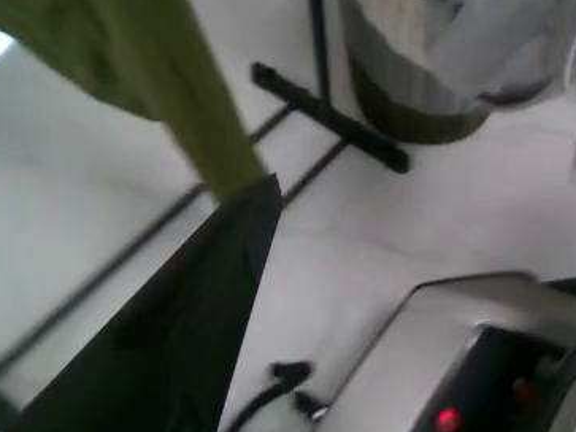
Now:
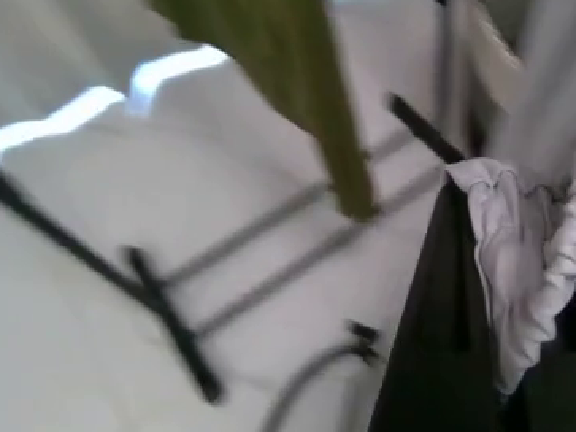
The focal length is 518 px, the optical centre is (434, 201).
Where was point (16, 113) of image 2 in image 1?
out of view
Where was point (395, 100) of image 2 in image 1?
[262, 74]
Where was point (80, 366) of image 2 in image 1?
out of view
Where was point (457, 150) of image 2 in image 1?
[350, 117]
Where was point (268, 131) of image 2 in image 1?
[102, 139]
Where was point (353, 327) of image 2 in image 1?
[274, 370]
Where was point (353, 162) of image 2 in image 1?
[234, 160]
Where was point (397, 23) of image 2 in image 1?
out of view
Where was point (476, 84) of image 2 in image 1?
[366, 34]
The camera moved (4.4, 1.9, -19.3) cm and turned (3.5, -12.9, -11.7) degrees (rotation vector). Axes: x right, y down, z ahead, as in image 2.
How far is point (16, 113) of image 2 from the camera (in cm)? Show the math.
Match in image 1: out of view, so can't triangulate
Estimated depth ≈ 124.5 cm
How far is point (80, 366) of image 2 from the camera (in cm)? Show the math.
Match in image 1: out of view, so can't triangulate
Estimated depth ≈ 99.5 cm
